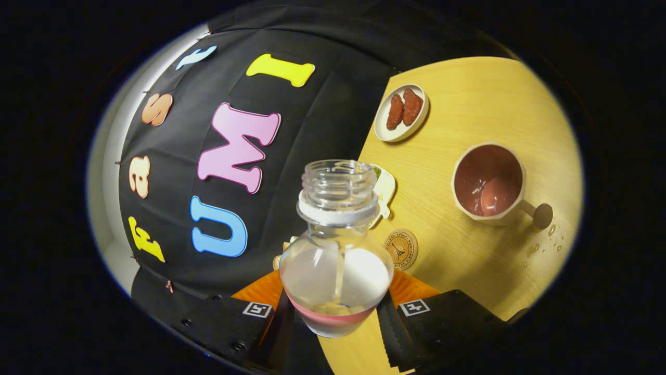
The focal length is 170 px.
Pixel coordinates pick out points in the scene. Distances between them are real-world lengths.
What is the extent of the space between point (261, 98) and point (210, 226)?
26.14 inches

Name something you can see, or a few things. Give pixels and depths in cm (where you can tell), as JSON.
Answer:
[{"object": "clear plastic bottle", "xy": [335, 250]}, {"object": "small white oval dish", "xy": [402, 113], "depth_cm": 39.8}, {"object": "round cork coaster", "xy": [401, 249], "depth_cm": 30.0}, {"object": "cream cup", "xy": [489, 185]}, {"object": "light wooden table", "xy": [484, 99]}]

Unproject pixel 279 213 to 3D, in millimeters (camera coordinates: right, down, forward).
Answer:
(-236, 90, 664)

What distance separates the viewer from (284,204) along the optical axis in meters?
0.66

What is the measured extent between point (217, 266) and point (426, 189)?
954mm

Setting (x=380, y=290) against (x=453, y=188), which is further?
(x=453, y=188)

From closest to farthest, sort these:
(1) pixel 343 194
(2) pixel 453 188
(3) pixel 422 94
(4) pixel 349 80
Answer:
1. (1) pixel 343 194
2. (2) pixel 453 188
3. (3) pixel 422 94
4. (4) pixel 349 80

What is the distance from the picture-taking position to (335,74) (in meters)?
0.59

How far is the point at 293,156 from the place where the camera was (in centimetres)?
62.9

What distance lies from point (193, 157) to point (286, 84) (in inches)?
20.82

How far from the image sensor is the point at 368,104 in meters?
0.66

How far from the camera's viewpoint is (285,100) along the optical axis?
56.7 centimetres

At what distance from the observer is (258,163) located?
0.60m

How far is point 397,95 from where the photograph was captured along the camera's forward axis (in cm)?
43.9

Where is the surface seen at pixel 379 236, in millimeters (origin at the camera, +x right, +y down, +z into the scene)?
(100, 113, 382)

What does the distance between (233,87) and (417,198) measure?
0.83 metres

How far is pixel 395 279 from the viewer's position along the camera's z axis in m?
0.11

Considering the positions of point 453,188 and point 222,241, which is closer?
point 453,188
